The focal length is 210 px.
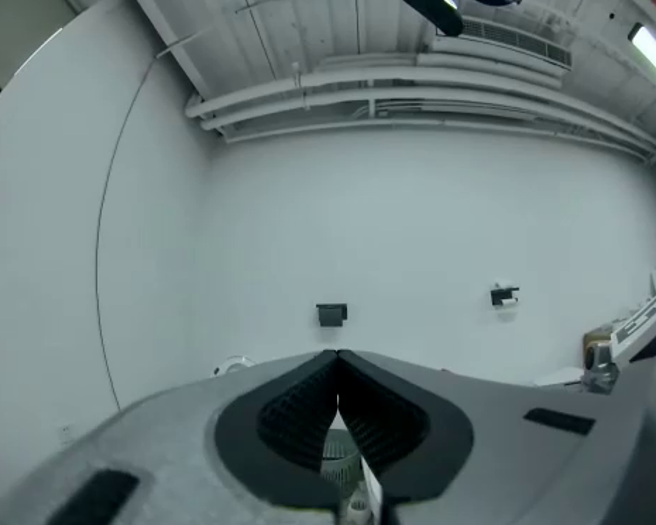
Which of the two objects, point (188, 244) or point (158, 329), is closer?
point (158, 329)

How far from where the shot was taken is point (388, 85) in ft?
4.182

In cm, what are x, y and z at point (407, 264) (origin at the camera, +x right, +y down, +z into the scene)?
(51.8, 1.8, 134.4)

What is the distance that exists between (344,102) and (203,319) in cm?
227.9

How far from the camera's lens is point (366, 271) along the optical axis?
1.372 m

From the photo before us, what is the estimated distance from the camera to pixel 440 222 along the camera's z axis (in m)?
1.370

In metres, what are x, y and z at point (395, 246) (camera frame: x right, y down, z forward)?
(0.453, -0.106, 1.379)

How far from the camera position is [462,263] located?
129.3cm

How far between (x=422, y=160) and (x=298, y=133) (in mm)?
1113

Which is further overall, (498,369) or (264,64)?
(264,64)

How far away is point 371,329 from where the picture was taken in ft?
4.244

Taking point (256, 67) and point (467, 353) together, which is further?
point (256, 67)

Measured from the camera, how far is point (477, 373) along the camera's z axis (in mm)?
1134

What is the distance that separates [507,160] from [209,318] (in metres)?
2.769

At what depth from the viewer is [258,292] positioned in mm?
1437

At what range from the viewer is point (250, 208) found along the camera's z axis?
1.591m

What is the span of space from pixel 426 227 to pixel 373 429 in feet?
4.906

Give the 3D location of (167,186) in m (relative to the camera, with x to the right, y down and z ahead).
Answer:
(-1.165, -0.524, 1.269)

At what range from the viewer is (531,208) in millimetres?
1283

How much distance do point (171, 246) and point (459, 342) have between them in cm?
205.3

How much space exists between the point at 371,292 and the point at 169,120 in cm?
195.6
